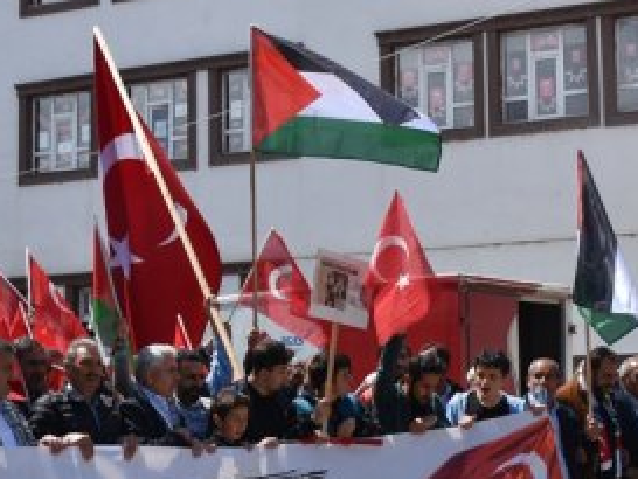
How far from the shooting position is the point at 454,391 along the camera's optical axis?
11.5 m

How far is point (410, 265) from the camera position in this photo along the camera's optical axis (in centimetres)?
1002

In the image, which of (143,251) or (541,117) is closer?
(143,251)

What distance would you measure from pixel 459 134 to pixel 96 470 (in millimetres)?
17582

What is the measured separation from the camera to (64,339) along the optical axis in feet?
44.3

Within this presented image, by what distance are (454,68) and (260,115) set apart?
48.4 ft

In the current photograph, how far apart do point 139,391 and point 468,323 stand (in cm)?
950

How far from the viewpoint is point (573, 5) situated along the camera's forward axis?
23.8 m

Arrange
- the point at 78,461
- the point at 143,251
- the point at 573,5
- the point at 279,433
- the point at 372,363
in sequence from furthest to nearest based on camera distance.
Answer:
the point at 573,5
the point at 372,363
the point at 143,251
the point at 279,433
the point at 78,461

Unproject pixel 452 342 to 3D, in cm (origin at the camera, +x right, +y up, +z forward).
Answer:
(155, -122, 1708)

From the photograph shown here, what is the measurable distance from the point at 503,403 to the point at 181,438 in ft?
8.75

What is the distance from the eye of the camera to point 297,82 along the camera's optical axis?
10.4 metres

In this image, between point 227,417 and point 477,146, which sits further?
point 477,146

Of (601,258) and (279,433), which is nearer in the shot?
(279,433)

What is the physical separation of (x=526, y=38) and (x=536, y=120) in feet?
4.67

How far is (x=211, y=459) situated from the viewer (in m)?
8.03

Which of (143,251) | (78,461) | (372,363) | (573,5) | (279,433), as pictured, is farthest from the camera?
(573,5)

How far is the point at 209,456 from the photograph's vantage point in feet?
26.3

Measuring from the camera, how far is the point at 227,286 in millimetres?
26062

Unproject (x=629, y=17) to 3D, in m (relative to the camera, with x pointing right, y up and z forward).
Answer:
(4.90, 3.51, 23.63)

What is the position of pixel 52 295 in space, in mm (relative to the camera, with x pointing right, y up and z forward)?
(-2634, -551, 14036)

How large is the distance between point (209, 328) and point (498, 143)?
1392cm

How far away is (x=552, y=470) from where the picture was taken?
9.71 m
